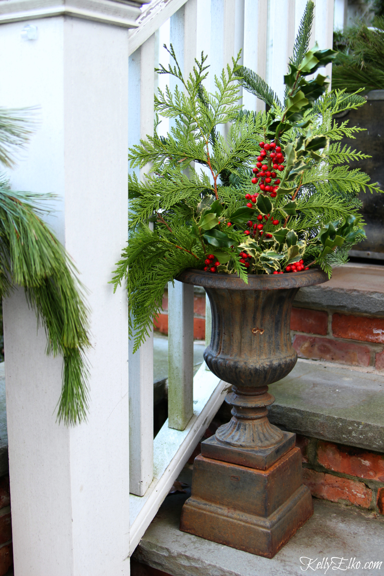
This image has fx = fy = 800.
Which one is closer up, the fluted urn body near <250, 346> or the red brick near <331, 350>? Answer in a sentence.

It's the fluted urn body.

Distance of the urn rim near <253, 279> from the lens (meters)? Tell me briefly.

Around 1.37 meters.

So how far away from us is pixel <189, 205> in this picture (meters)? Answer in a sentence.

The camera is 1.43 meters from pixel <189, 205>.

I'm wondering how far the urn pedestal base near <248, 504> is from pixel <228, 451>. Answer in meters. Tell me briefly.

Somewhere around 0.10 meters.

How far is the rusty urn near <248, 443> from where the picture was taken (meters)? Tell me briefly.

1.51 meters.

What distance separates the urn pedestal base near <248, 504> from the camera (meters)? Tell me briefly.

Estimated at 1.48 meters.

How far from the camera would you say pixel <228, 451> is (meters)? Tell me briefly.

1.51 meters or so.

